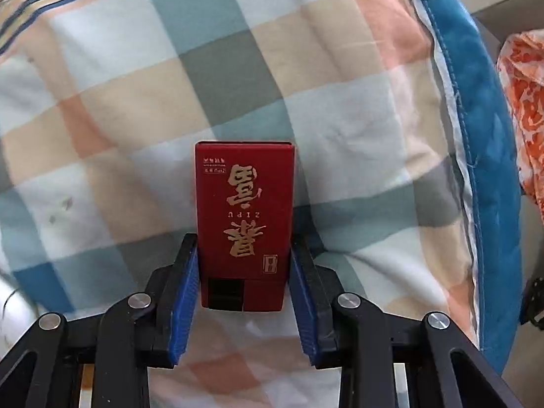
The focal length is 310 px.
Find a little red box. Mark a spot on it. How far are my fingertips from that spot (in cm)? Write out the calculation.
Where the fingertips would meet: at (245, 248), depth ≈ 12.9 cm
Little red box: at (243, 181), depth ≈ 10.3 cm
Ahead = object depth - fingertip depth = 10.3 - 12.9 = -2.6 cm
Right of the fingertips ≈ -0.1 cm
Down from the fingertips ≈ -3.1 cm
Straight-line distance = √(ahead² + right² + down²) = √((-2.6)² + (-0.1)² + (-3.1)²) = 4.0 cm
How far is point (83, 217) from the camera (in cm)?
13.2
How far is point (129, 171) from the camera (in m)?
0.127
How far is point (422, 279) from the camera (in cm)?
12.3
